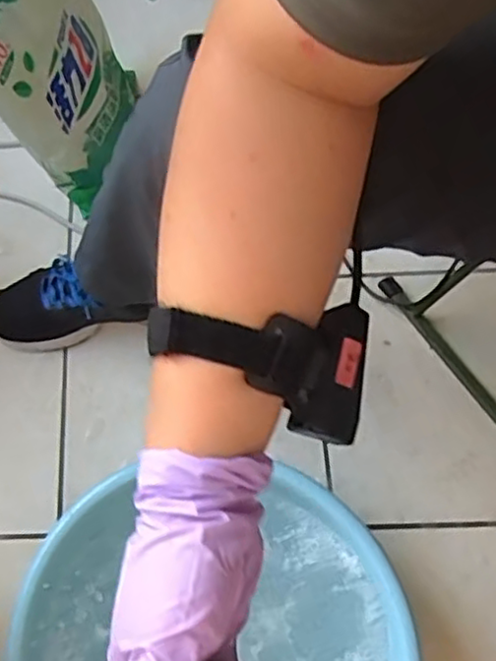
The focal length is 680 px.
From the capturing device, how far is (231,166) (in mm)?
298

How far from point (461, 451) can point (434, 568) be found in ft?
0.439

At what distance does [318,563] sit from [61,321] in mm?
389

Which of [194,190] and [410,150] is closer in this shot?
[194,190]

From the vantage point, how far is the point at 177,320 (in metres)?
0.302

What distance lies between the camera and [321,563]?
2.195ft

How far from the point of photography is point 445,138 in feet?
1.389

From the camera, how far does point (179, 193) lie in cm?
31.0

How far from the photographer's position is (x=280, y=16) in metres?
0.282

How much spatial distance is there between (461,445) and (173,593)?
60.1 cm

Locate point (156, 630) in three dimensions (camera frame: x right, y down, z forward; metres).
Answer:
(-0.037, 0.118, 0.267)

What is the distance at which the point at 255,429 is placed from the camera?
1.020ft

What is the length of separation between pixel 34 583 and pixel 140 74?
2.404 feet

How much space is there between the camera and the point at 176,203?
311mm

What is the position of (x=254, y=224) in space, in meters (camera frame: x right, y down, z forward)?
(0.001, -0.047, 0.303)

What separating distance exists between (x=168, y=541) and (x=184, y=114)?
19.4cm

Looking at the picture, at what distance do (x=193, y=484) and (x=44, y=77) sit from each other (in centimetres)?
62.9

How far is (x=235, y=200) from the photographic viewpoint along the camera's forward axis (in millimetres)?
300

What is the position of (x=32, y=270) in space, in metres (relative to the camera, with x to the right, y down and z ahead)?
(-0.281, -0.079, 0.851)
